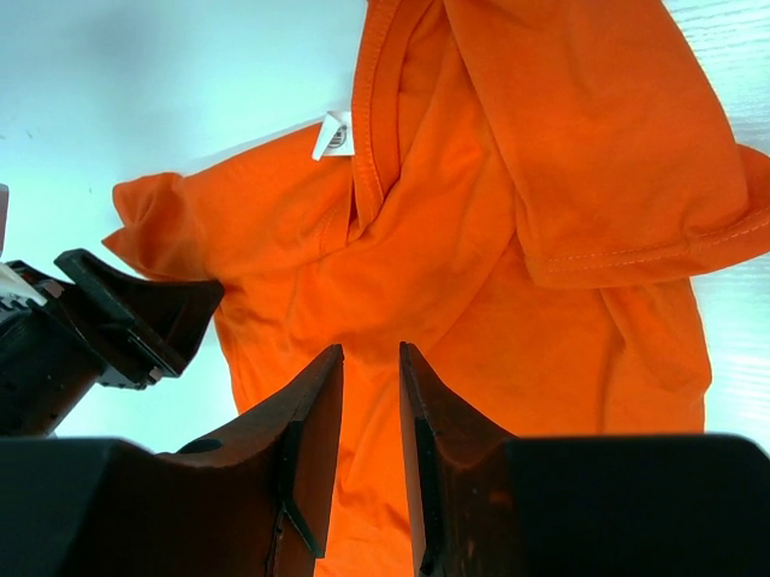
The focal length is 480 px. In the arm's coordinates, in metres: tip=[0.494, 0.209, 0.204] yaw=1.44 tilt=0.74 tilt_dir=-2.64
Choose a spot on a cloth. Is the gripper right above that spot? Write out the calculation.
Cloth: at (522, 216)
Going straight down, the gripper lands at: (504, 255)
Error right in the picture ~ 0.012 m
Error up in the picture ~ 0.025 m
Picture right, in the arm's axes = (cos(yaw), sin(yaw)) = (cos(1.44), sin(1.44)) = (0.130, 0.991)
Picture up, in the arm's axes = (-sin(yaw), cos(yaw)) = (-0.991, 0.130)
Move = error right * picture right + error up * picture up = 0.012 * (0.130, 0.991) + 0.025 * (-0.991, 0.130) = (-0.023, 0.015) m
Goal = tip + move = (0.494, 0.209) + (-0.023, 0.015) = (0.471, 0.224) m
Distance to move = sqrt((-0.023)**2 + 0.015**2) = 0.027 m
Lined up (within 0.02 m)? 0.027 >= 0.02, so no
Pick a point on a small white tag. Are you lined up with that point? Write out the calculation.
Small white tag: at (335, 137)
Going straight down, the gripper lands at: (504, 255)
Error right in the picture ~ -0.102 m
Error up in the picture ~ 0.068 m
Picture right, in the arm's axes = (cos(yaw), sin(yaw)) = (cos(1.44), sin(1.44)) = (0.130, 0.991)
Picture up, in the arm's axes = (-sin(yaw), cos(yaw)) = (-0.991, 0.130)
Move = error right * picture right + error up * picture up = -0.102 * (0.130, 0.991) + 0.068 * (-0.991, 0.130) = (-0.081, -0.092) m
Goal = tip + move = (0.494, 0.209) + (-0.081, -0.092) = (0.413, 0.117) m
Distance to move = sqrt((-0.081)**2 + (-0.092)**2) = 0.123 m
Lined up (within 0.02 m)? 0.123 >= 0.02, so no
